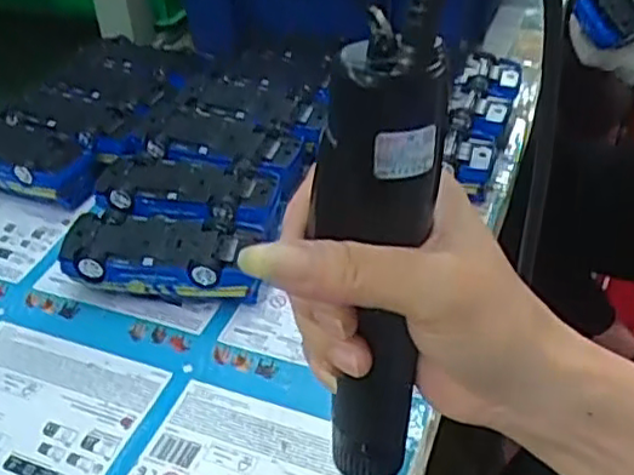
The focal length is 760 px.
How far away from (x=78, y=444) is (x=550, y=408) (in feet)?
0.864

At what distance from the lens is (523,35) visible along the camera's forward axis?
0.747m

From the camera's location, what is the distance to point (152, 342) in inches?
18.67

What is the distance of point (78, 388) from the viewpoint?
0.449 meters

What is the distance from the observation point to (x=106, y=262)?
476mm

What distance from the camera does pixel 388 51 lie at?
0.770 feet

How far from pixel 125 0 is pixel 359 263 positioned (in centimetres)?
60.0

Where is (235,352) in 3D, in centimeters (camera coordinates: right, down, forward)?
(-5.0, 7.1, 46.5)

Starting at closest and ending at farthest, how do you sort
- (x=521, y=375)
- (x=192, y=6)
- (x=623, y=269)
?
(x=521, y=375), (x=192, y=6), (x=623, y=269)

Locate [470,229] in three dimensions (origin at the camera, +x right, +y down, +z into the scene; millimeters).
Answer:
(57, -3, 283)

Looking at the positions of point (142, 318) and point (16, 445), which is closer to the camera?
point (16, 445)

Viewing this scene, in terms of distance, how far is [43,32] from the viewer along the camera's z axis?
0.834 meters

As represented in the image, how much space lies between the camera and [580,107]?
107.2cm

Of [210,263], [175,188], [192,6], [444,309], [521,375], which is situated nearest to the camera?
[444,309]

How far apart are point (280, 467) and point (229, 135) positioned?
27.8cm

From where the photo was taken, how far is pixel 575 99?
1057mm

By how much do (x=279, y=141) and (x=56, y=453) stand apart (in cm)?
27.9

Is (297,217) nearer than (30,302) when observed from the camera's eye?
Yes

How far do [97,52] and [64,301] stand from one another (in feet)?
0.970

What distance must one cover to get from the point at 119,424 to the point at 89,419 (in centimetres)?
1.9

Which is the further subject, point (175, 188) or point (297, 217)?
point (175, 188)

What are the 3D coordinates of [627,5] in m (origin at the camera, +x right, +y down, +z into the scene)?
(0.253, -0.189, 0.622)

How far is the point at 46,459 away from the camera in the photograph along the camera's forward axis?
1.354 feet
